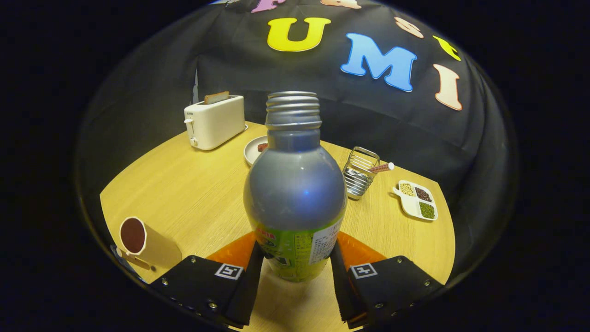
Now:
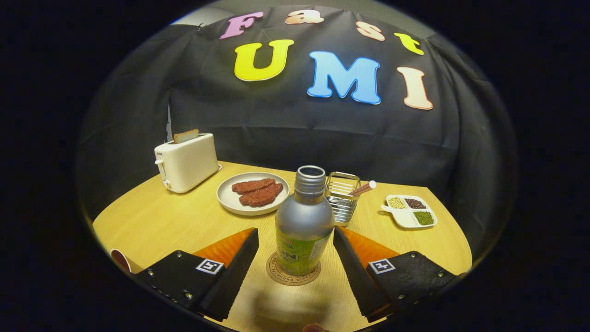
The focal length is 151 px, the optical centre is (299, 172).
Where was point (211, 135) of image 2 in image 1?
[241, 97]
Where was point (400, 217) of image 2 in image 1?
[406, 204]
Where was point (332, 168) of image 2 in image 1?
[355, 143]
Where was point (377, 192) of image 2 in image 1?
[392, 174]
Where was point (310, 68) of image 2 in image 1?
[346, 47]
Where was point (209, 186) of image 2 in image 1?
[235, 145]
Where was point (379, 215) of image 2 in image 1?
[389, 196]
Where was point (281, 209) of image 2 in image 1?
moved
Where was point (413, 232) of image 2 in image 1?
[414, 221]
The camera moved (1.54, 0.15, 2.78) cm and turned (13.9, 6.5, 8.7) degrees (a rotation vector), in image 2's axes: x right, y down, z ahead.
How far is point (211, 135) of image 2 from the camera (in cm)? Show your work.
Match in image 1: (241, 97)
Lens distortion: too large to triangulate
Depth by eye ≈ 48.8 cm
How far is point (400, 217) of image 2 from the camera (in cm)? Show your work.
Match in image 1: (406, 204)
Lens distortion: too large to triangulate
Depth by eye ≈ 29.0 cm
